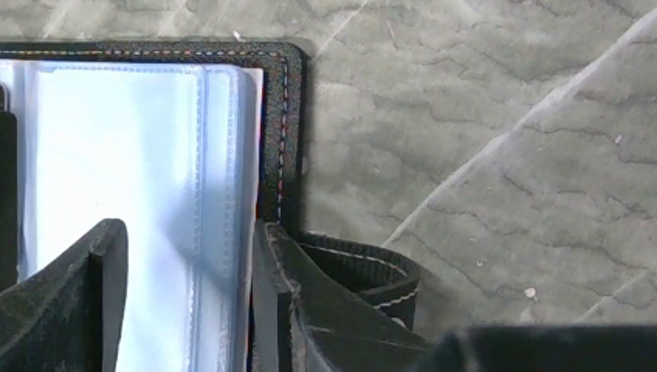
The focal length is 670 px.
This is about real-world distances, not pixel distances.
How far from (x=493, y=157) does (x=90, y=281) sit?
80 millimetres

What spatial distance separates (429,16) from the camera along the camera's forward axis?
5.44 inches

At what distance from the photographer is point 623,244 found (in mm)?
131

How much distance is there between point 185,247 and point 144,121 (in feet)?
0.104

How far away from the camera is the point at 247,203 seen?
0.149 m

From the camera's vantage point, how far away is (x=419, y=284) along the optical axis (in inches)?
5.75

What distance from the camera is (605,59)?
5.04 inches

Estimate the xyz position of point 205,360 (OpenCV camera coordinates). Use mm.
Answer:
(-29, 41, 157)

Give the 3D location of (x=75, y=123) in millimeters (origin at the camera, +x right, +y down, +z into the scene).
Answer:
(-66, -16, 167)

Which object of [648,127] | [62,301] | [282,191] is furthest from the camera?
[282,191]

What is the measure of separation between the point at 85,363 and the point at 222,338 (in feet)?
0.151

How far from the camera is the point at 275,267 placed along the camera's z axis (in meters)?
0.116

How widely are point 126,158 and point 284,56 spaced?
48mm

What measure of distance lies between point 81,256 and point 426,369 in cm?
8.8

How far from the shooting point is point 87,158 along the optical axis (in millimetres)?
166

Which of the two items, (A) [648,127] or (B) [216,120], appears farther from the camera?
(B) [216,120]

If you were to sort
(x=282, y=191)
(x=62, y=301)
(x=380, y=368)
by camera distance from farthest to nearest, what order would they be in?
(x=282, y=191) → (x=62, y=301) → (x=380, y=368)

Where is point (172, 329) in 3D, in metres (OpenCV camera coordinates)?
(-0.038, 0.034, 0.159)

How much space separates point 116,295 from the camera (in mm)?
146

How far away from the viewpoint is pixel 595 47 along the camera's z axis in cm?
12.8

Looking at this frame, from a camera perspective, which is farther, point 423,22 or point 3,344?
point 423,22

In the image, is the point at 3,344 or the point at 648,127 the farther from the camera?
the point at 648,127

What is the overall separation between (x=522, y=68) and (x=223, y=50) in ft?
0.212
